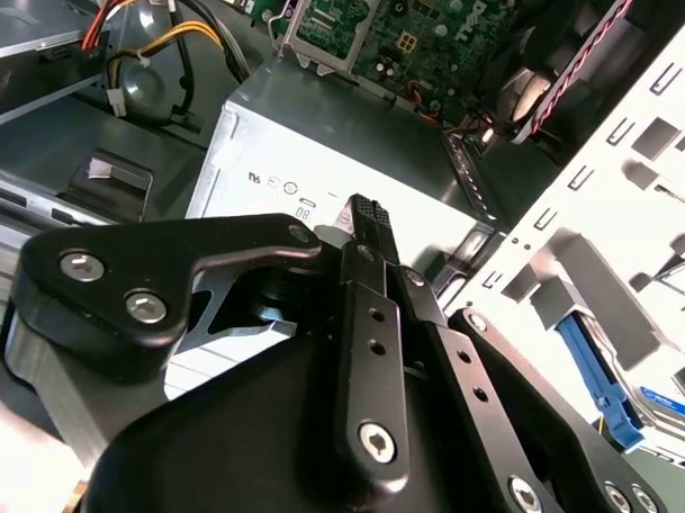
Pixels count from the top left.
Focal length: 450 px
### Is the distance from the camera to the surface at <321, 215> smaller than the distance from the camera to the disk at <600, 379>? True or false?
true

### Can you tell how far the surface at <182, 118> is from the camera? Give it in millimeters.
342 millimeters

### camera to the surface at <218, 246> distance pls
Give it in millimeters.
95 millimeters

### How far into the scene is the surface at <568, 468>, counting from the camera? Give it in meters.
0.085 meters

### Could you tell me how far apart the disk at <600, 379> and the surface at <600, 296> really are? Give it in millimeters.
63 millimeters

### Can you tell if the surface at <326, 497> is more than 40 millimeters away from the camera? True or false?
true

